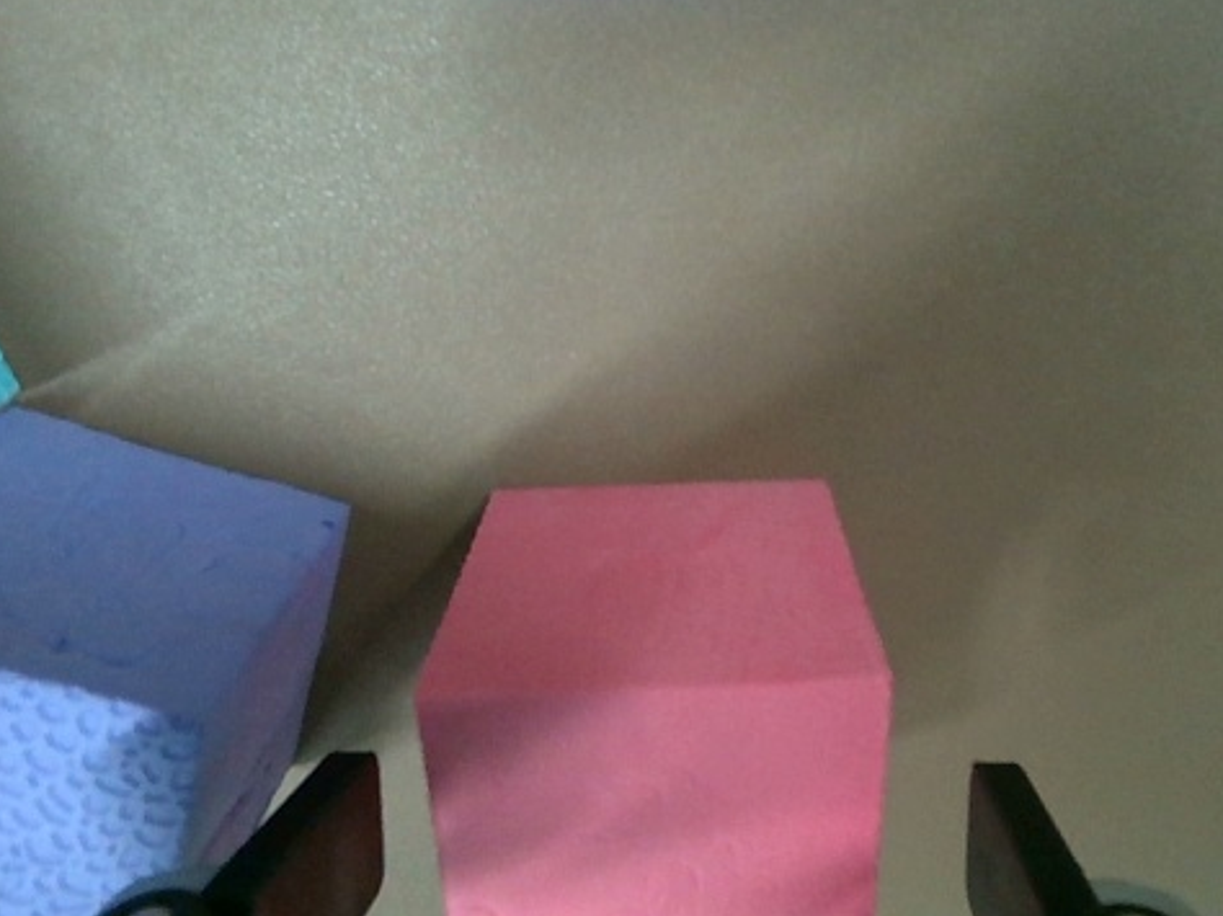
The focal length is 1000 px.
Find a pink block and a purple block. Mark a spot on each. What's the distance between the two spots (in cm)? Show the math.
Pink block: at (656, 746), depth ≈ 12.6 cm
Purple block: at (99, 659), depth ≈ 12.4 cm
Offset in the image plane ≈ 7.1 cm
Depth offset = 12.6 − 12.4 = 0.2 cm
Straight-line distance = √(offset in the image plane² + depth offset²) = √(7.1² + 0.2²) = 7.1 cm
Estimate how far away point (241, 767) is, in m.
0.146
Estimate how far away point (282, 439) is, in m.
0.171
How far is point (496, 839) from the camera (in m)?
0.129
